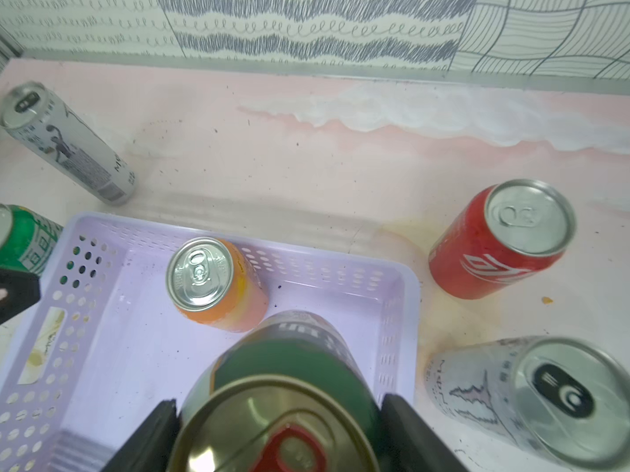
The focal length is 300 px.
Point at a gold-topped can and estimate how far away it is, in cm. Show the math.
Position in the image: (271, 452)
Edges: (174, 445), (369, 445)
Size in pixels = 369 − 174 = 195 px
True size ≈ 4.9 cm
Distance = focal length × true size / size in pixels = 300 × 4.9 / 195 = 7.5 cm
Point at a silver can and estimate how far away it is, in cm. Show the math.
Position in the image: (35, 116)
Edges: (53, 165), (84, 123)
Size in pixels = √((84 − 53)² + (165 − 123)²) = 52 px
True size ≈ 5.2 cm
Distance = focal length × true size / size in pixels = 300 × 5.2 / 52 = 30.0 cm
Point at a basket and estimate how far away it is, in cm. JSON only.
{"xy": [106, 352], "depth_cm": 33.8}
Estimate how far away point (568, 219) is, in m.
0.20
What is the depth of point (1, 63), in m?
0.60
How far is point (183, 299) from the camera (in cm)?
22.3
